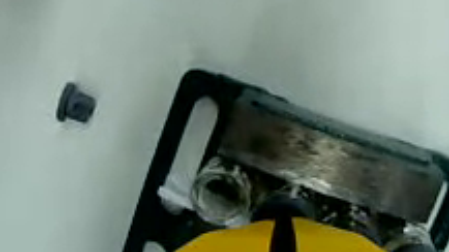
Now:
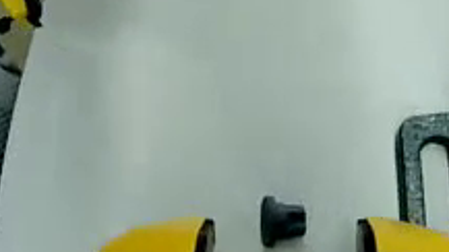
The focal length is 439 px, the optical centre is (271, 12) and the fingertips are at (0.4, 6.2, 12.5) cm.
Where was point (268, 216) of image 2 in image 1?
[65, 99]
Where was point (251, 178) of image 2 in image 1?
[70, 60]
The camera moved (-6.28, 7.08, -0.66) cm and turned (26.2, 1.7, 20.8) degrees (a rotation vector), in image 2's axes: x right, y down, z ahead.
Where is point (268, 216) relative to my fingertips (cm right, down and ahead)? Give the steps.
In image 1: (65, 99)
Lens distortion: large, but it mostly cancels out here
Without the rotation = (65, 99) rotated by (-26.2, -1.7, -20.8) degrees = (88, 450)
Disparity in y = 450 − 216 = 234 px
Pixels from centre = 450 − 12 = 438 px
Depth = (focal length × move down − pixels from centre × move ahead) ÷ disparity = (439 × 7.08 − 438 × (-0.66)) ÷ 234 = (3108.12 − (-289.08)) ÷ 234 = 3397.2 ÷ 234 = 14.5 cm
Right of the camera ≈ -0.1 cm
Down from the camera ≈ 7.3 cm
Offset = (right, down, depth) − fingertips = (-0.1, 7.3, 14.5) − (0.4, 6.2, 12.5) = (-0.5, 1.1, 2.0) cm
Would the fingertips close on that exact spot? no
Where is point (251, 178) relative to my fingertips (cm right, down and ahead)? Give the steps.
In image 1: (70, 60)
Lens distortion: large, but it mostly cancels out here
Without the rotation = (70, 60) rotated by (-26.2, -1.7, -20.8) degrees = (86, 386)
Disparity in y = 386 − 178 = 208 px
Pixels from centre = 386 − 12 = 374 px
Depth = (focal length × move down − pixels from centre × move ahead) ÷ disparity = (439 × 7.08 − 374 × (-0.66)) ÷ 208 = (3108.12 − (-246.84)) ÷ 208 = 3354.96 ÷ 208 = 16.1 cm
Right of the camera ≈ -0.8 cm
Down from the camera ≈ 6.5 cm
Offset = (right, down, depth) − fingertips = (-0.8, 6.5, 16.1) − (0.4, 6.2, 12.5) = (-1.2, 0.3, 3.6) cm
Would the fingertips close on that exact spot? no
